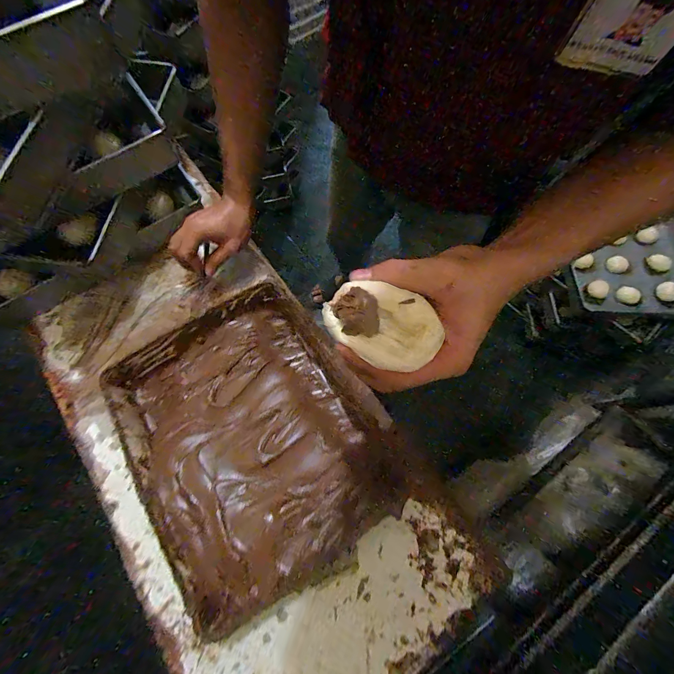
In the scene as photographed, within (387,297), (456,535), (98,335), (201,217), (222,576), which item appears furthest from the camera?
(98,335)

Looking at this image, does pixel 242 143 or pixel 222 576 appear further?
pixel 242 143

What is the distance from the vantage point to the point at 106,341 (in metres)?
0.529

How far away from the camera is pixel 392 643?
14.93 inches

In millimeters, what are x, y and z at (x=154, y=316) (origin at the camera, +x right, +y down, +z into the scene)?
(-309, -35, 543)

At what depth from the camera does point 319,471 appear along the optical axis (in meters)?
0.427

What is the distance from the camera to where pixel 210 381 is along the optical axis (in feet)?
1.555

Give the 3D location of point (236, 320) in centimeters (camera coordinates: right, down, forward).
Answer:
(-15.8, -2.6, 50.7)

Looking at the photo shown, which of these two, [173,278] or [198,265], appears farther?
[173,278]

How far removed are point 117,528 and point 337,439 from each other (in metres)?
0.314

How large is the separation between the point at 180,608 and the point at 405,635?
0.275 m

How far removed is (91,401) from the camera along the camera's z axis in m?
0.495

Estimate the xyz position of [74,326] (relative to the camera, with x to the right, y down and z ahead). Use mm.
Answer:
(-440, -18, 539)

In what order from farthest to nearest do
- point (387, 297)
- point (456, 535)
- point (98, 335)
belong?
point (98, 335), point (456, 535), point (387, 297)

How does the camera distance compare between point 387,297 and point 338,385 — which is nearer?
point 387,297

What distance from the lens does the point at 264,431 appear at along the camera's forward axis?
44.6cm

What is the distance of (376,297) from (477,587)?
406mm

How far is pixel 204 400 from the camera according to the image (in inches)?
18.23

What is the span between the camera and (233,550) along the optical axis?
1.237ft

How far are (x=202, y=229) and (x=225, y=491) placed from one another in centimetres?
36.3

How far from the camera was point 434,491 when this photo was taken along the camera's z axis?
440mm

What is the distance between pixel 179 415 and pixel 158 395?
0.051 meters

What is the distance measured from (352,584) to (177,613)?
0.217 meters
